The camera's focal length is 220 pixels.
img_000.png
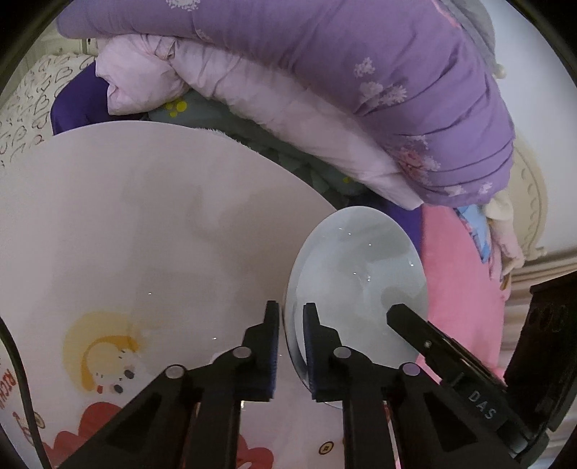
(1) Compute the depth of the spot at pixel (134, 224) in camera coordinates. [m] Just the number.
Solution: 0.118
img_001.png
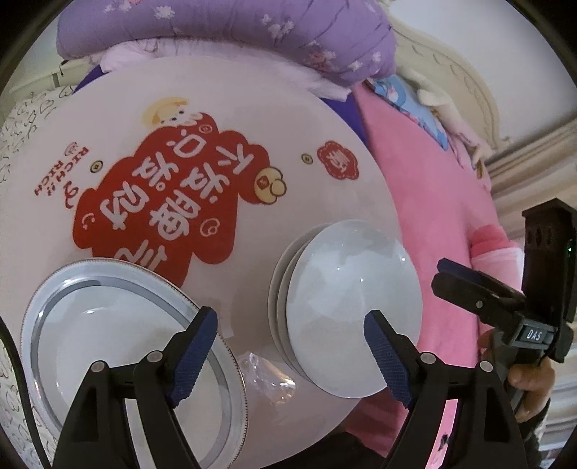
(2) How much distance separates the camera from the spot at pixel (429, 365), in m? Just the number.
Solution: 0.065
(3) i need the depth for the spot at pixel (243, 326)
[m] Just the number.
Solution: 0.218
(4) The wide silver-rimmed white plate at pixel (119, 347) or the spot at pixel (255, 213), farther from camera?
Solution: spot at pixel (255, 213)
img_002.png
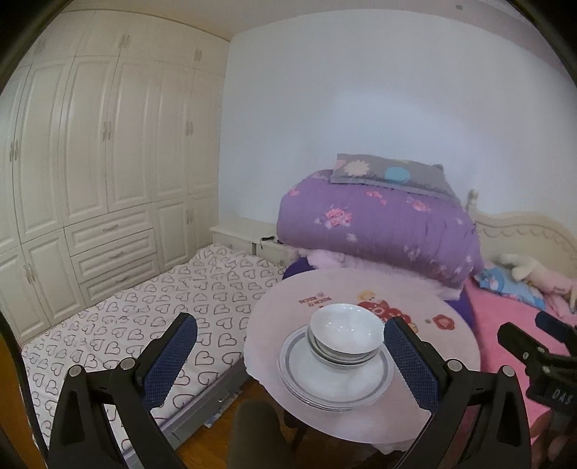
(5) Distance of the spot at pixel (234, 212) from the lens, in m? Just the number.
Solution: 2.296
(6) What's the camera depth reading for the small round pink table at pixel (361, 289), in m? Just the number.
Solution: 0.677
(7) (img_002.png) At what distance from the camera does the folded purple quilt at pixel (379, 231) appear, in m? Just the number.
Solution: 0.935
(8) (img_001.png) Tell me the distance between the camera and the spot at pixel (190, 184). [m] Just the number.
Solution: 0.237
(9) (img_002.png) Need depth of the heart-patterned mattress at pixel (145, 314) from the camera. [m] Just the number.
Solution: 1.018
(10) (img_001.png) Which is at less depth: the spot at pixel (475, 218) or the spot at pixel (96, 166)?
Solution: spot at pixel (96, 166)
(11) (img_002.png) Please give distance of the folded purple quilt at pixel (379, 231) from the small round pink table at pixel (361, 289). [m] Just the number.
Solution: 0.365
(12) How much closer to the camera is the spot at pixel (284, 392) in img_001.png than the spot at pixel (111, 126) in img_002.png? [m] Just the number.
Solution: 0.844
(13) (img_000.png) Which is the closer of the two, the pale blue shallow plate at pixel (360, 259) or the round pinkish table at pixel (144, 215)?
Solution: round pinkish table
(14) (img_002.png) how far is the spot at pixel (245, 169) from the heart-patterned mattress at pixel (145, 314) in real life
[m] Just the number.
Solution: 1.566
